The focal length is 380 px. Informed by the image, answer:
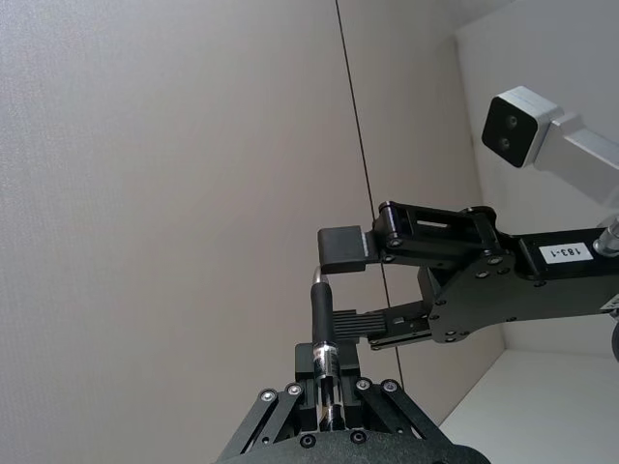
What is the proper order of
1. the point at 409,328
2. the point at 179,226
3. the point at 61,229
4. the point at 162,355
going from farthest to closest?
the point at 179,226
the point at 162,355
the point at 61,229
the point at 409,328

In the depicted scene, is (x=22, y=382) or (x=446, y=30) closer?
(x=22, y=382)

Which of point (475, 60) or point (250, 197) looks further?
point (475, 60)

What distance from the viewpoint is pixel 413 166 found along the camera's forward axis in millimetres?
614

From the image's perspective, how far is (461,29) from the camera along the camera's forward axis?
31.52 inches

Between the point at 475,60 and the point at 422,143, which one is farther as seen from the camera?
the point at 475,60

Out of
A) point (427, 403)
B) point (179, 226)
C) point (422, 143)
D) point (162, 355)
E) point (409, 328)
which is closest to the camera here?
point (409, 328)

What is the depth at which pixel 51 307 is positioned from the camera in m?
0.241

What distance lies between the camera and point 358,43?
54.3 cm

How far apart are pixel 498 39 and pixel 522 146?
637mm

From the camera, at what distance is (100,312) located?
0.856ft

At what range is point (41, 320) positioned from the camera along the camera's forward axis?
0.773ft

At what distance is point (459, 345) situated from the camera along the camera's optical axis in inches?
25.91

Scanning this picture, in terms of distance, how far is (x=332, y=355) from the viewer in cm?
15.5

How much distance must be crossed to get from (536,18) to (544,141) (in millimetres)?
625

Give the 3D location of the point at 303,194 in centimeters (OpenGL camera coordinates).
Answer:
(-0.9, 3.6, -42.4)

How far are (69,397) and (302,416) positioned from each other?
184 millimetres

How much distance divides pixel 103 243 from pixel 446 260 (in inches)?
9.10

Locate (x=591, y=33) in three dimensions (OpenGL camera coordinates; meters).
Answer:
(0.486, 0.335, -0.654)

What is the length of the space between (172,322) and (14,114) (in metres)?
0.176

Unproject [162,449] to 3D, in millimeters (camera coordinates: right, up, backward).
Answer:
(-110, -164, -279)

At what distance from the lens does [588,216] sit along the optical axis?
27.12 inches

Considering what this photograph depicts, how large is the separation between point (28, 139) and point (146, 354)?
166 millimetres
